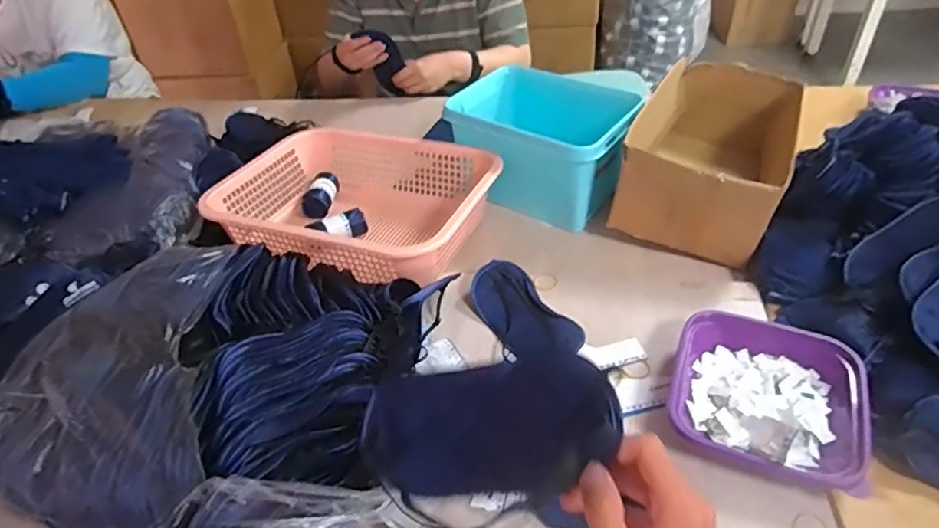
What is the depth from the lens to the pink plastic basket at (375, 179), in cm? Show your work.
Edge pixels: (201, 196), (474, 230)
Physical span across the line of sight: about 42.6 cm
Span in pixels = sqrt((474 - 201)^2 + (230 - 196)^2) = 275 px
Focal length: about 580 px
Depth = focal length * physical span / span in pixels = 580 * 42.6 / 275 = 89.8 cm
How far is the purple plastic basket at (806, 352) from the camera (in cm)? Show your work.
Edge pixels: (670, 375), (871, 423)
Physical span across the line of sight: about 21.8 cm
Span in pixels = sqrt((871 - 670)^2 + (423 - 375)^2) = 207 px
Depth = focal length * physical span / span in pixels = 580 * 21.8 / 207 = 61.1 cm
